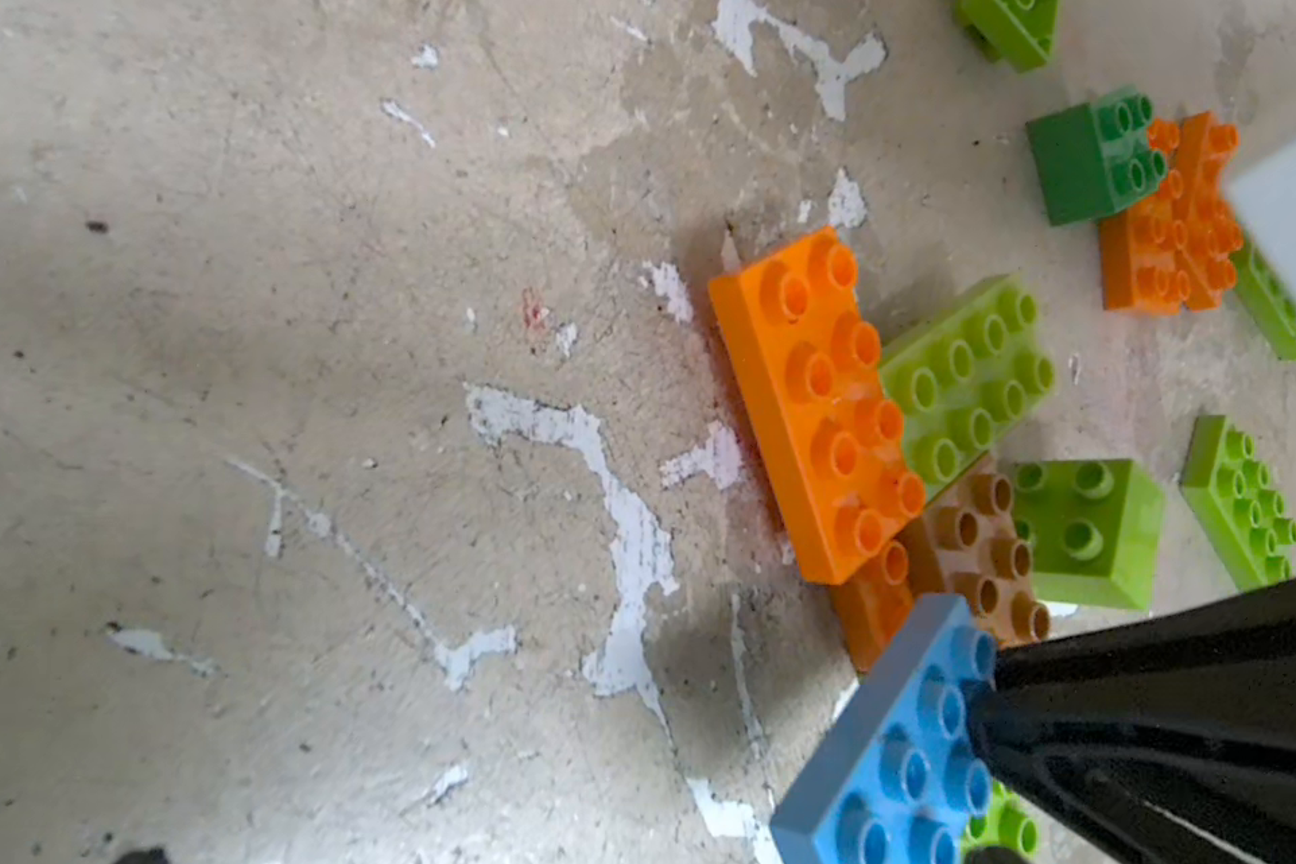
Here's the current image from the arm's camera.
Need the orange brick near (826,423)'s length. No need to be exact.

6 cm.

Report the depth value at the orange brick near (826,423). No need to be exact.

18 cm.

